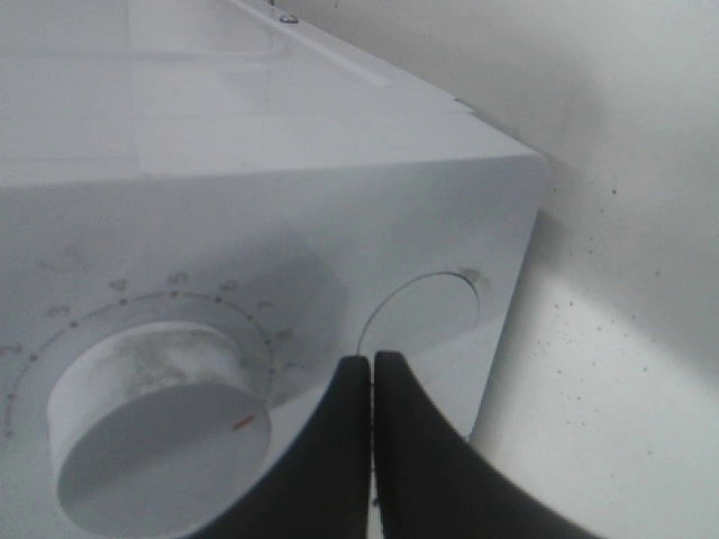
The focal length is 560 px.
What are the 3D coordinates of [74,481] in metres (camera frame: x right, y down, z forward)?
(-0.046, 0.037, 0.092)

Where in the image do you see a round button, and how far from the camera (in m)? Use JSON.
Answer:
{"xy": [427, 314], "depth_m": 0.135}

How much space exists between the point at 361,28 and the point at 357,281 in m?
0.15

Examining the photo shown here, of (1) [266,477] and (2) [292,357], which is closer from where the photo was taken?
(1) [266,477]

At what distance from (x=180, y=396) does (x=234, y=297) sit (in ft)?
0.07

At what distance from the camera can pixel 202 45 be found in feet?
0.55

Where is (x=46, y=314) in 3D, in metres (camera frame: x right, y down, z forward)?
(-0.050, 0.011, 0.091)

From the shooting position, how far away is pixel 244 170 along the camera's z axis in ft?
0.32

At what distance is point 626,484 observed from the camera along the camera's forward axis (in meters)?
0.14

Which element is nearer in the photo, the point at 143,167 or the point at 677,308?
the point at 143,167

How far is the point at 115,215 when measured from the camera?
0.294ft

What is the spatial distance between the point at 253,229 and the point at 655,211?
0.09 metres

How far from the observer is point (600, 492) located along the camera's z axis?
0.15m

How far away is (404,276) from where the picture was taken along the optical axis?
12.5cm

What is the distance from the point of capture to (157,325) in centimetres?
10.1

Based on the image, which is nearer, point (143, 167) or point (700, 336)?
point (143, 167)

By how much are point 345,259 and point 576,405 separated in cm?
8.2

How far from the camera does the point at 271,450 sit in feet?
0.43
